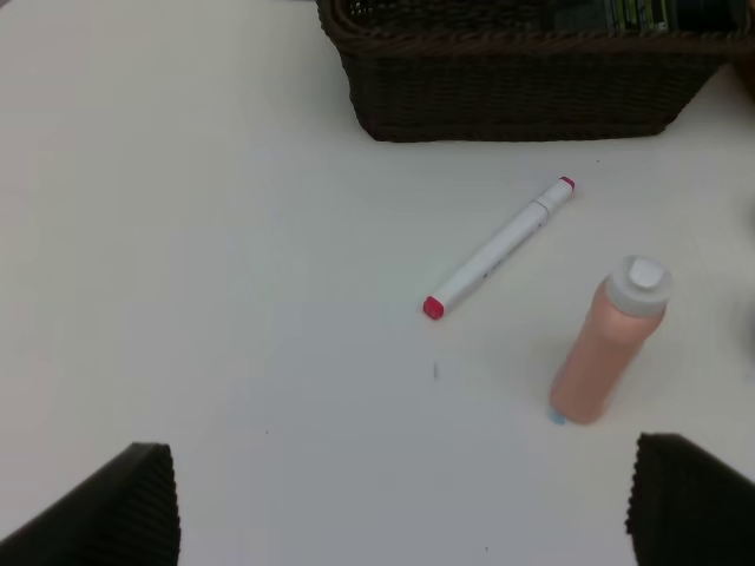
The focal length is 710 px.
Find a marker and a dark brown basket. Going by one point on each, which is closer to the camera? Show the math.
Marker: at (544, 206), depth ≈ 48.0 cm
Dark brown basket: at (441, 70), depth ≈ 43.6 cm
Compare the depths: 43.6 < 48.0
Closer to the camera: dark brown basket
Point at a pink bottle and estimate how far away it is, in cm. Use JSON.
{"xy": [628, 309], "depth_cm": 33.4}
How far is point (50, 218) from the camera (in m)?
0.446
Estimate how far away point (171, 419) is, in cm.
39.5
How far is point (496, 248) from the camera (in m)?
0.460
